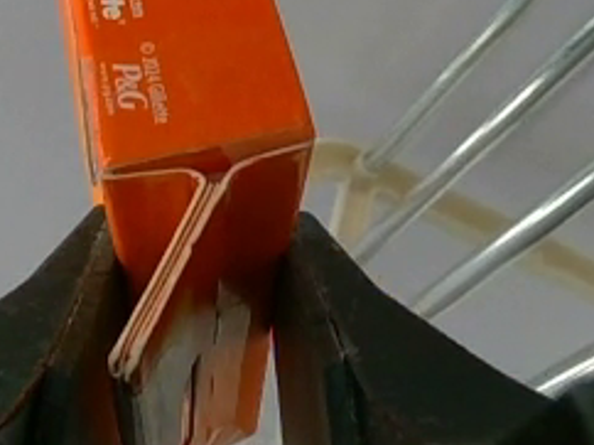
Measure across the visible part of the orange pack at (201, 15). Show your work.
Actual span ≈ 2.3 cm
Edges: (70, 34), (274, 5)
Apparent span = sqrt((274 - 70)^2 + (34 - 5)^2) = 206 px
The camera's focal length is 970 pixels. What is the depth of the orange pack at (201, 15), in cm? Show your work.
Distance from the camera = focal length * actual span / apparent span = 970 * 2.3 / 206 = 10.8 cm
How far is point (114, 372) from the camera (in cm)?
10.2
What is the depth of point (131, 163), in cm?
9.7
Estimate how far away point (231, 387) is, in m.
0.13
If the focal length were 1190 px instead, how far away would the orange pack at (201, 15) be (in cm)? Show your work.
Distance from the camera = focal length * actual span / apparent span = 1190 * 2.3 / 206 = 13.3 cm
